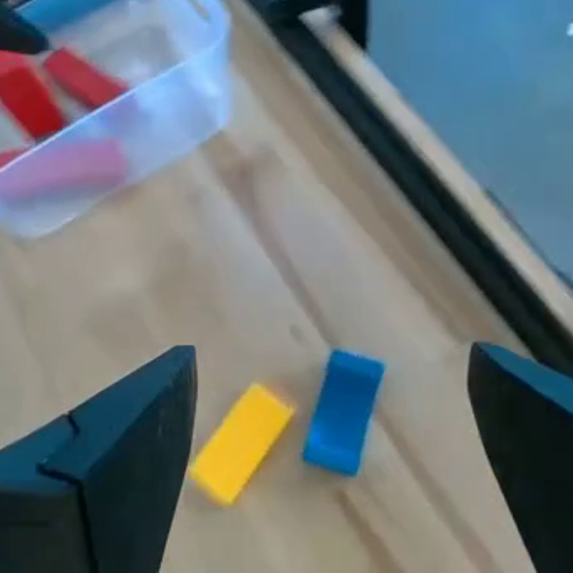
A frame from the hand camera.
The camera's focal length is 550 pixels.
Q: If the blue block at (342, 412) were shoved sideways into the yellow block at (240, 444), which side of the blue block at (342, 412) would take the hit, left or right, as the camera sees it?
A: left
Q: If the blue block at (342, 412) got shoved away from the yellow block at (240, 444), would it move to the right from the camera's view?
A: yes
